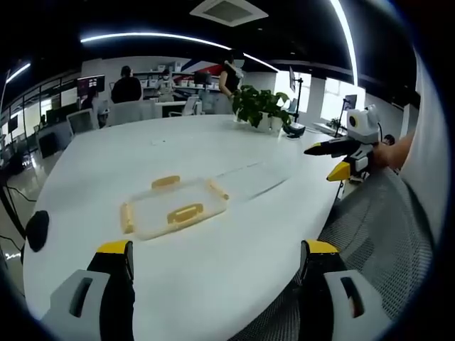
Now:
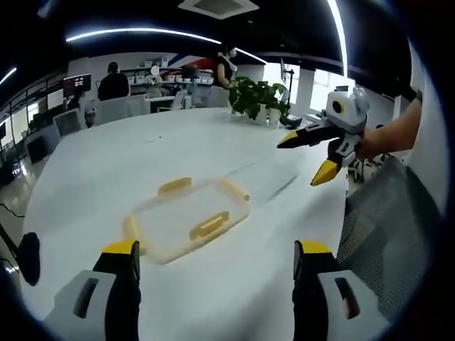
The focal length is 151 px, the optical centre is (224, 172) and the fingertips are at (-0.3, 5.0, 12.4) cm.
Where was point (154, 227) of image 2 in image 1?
[144, 213]
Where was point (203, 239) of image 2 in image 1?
[179, 224]
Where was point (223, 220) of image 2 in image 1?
[197, 210]
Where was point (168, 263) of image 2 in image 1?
[149, 240]
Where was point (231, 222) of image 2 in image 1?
[206, 214]
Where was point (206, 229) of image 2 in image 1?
[181, 215]
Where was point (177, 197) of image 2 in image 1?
[167, 191]
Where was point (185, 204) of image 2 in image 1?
[172, 197]
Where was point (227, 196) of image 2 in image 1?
[210, 194]
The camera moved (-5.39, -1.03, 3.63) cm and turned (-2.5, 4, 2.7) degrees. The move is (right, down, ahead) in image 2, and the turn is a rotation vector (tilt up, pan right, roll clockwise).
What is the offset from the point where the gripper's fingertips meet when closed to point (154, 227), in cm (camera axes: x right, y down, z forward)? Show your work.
Same point in image 1: (144, 213)
Lens distortion: too large to triangulate
Depth by eye: about 19.0 cm
Right of the camera: about -9.9 cm
Down from the camera: about 7.9 cm
Offset = (right, down, depth) - fingertips = (-9.9, 7.9, 19.0) - (-0.3, 5.0, 12.4) = (-9.6, 2.9, 6.6) cm
Between the fingers? no
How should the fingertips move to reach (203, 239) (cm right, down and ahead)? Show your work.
Same point in image 1: (179, 224)
Lens distortion: small
Without the rotation = (179, 224) rotated by (2.5, -4, -2.7) degrees = (170, 220)
Disparity in x = 170 - 203 = -33 px
Pixels from centre = 170 - 224 = -54 px
Depth = (focal length * move right - pixels from centre * move ahead) / disparity = (151 * (-5.39) - (-54) * 3.63) / (-33) = (-813.89 - (-196.02)) / (-33) = -617.87 / (-33) = 18.7 cm
Right of the camera: about -2.7 cm
Down from the camera: about 9.0 cm
Offset = (right, down, depth) - fingertips = (-2.7, 9.0, 18.7) - (-0.3, 5.0, 12.4) = (-2.4, 4.0, 6.3) cm
Between the fingers? no
